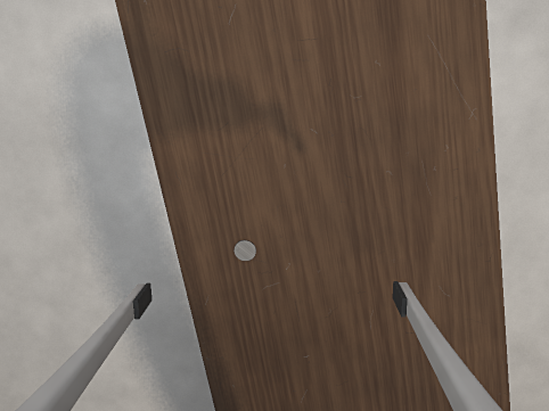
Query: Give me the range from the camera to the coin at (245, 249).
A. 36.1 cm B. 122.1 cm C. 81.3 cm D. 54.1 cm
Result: A. 36.1 cm
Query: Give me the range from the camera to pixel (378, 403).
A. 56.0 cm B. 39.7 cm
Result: B. 39.7 cm
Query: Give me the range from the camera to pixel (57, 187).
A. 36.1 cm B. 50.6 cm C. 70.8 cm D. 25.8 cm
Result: A. 36.1 cm
